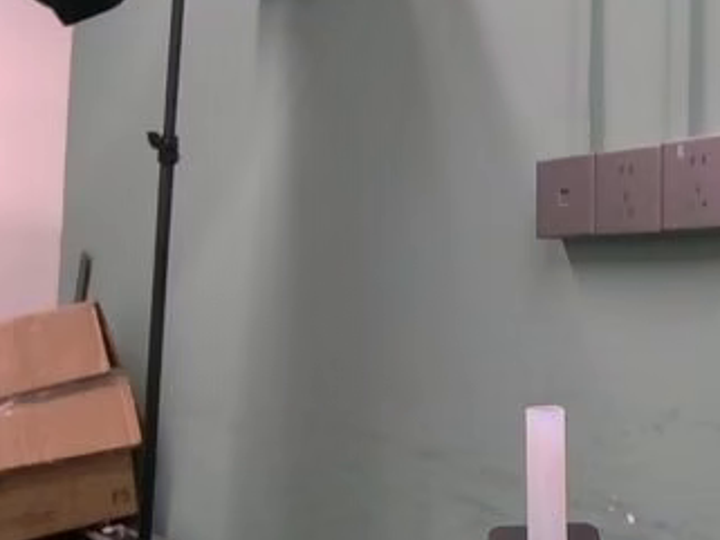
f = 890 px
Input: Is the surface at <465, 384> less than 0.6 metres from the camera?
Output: no
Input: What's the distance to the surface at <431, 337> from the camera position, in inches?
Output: 46.0 inches
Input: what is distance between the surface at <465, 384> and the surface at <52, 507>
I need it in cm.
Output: 107.7 centimetres
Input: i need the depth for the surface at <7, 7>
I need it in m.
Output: 2.568 metres
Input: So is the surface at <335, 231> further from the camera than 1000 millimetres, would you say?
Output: yes
